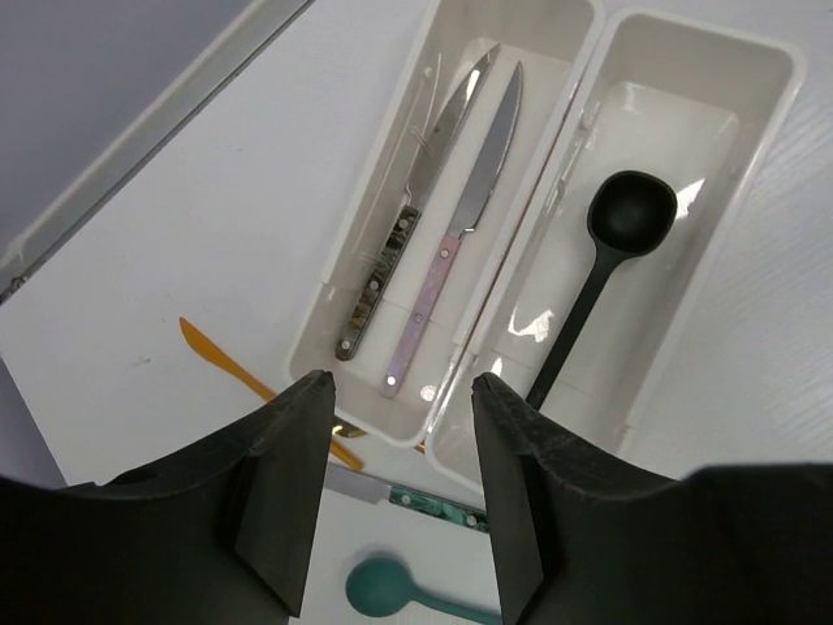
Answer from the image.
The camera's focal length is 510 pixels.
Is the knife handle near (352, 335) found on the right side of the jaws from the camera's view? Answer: No
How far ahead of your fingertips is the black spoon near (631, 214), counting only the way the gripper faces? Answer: Approx. 0.147 meters
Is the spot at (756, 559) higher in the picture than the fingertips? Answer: No
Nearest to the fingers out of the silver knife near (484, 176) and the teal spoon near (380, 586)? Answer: The silver knife
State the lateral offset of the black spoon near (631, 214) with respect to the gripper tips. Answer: Right by 0.127 meters
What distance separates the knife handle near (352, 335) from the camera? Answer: Approx. 0.352 meters
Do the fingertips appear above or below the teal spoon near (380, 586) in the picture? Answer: Above
